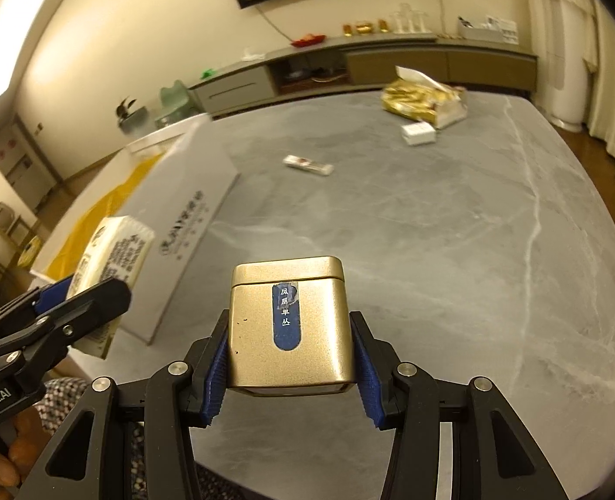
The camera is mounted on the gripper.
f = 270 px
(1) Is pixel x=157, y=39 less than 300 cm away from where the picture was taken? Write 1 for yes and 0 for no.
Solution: 1
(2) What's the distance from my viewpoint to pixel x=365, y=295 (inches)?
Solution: 9.2 in.
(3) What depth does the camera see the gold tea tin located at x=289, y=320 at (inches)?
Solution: I'd say 3.7 in.
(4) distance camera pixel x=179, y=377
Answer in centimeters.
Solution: Maybe 6.9 cm.
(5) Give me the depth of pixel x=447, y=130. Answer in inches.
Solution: The camera is 14.2 in from pixel x=447, y=130.
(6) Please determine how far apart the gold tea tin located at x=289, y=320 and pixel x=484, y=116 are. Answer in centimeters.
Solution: approx 50.2 cm
